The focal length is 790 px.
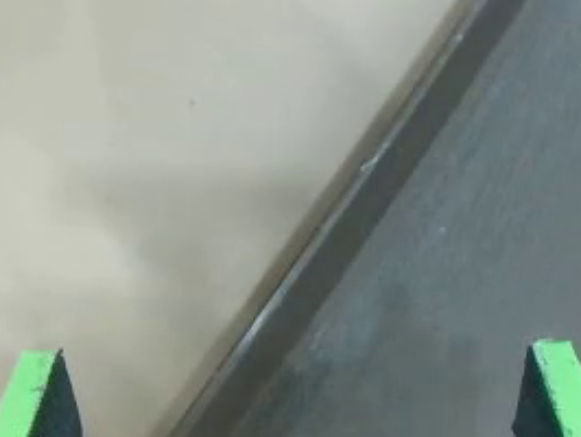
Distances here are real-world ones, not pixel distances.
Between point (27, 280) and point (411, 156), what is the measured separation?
129 millimetres

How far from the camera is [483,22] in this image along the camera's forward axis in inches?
10.25

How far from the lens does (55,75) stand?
242 mm

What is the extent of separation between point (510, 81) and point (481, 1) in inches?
1.16

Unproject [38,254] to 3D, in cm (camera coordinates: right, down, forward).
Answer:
(-7.9, 1.2, 24.0)

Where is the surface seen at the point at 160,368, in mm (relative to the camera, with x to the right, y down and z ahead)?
(-41, 47, 244)

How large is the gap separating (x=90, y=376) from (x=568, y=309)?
0.530ft

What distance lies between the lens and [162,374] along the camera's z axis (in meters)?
0.245

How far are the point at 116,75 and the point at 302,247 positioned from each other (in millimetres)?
80

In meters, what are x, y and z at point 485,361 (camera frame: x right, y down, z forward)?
(0.065, 0.049, 0.259)

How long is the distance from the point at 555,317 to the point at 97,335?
153 mm

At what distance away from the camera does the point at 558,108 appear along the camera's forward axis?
26.6 centimetres

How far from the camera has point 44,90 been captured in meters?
0.241

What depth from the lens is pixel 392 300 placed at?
0.254m

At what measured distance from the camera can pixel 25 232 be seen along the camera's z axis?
9.42 inches

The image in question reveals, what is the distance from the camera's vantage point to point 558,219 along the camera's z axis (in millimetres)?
265

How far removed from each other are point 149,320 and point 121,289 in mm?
13

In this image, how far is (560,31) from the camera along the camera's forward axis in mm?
267
